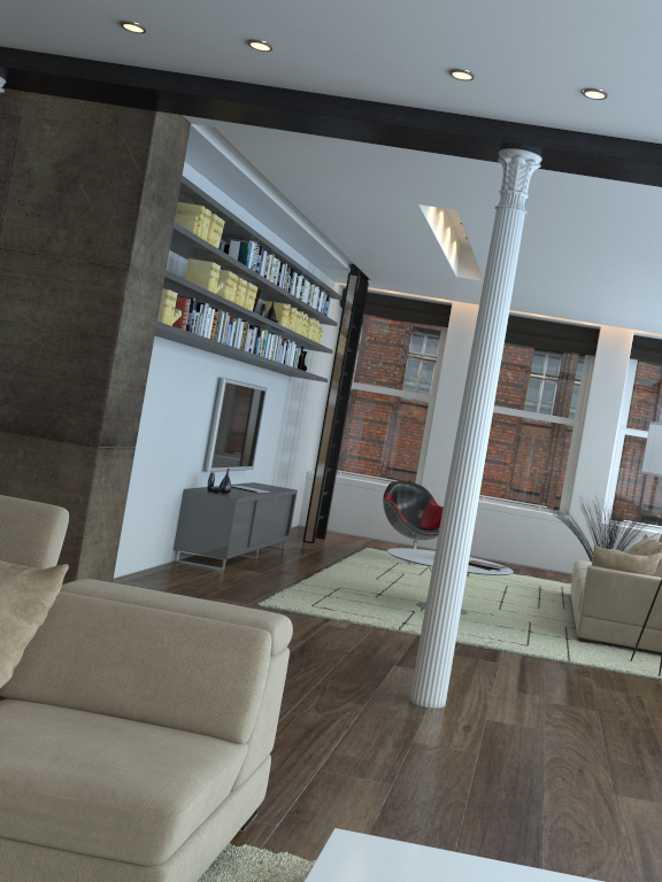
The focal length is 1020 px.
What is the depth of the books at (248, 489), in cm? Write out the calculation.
Endpoints: (232, 486), (268, 492)
Real size ≈ 33.6 cm
Size in the image = √((268 - 232)² + (492 - 486)²) = 36 px
Distance from the camera = focal length × real size / size in the image = 1020 × 33.6 / 36 = 952.0 cm
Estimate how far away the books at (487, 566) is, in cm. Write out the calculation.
Endpoints: (469, 561), (511, 571)
Real size ≈ 34.5 cm
Size in the image = √((511 - 469)² + (571 - 561)²) = 43 px
Distance from the camera = focal length × real size / size in the image = 1020 × 34.5 / 43 = 818.4 cm
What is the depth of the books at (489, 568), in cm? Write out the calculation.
Endpoints: (467, 568), (511, 570)
Real size ≈ 34.7 cm
Size in the image = √((511 - 467)² + (570 - 568)²) = 44 px
Distance from the camera = focal length × real size / size in the image = 1020 × 34.7 / 44 = 804.4 cm
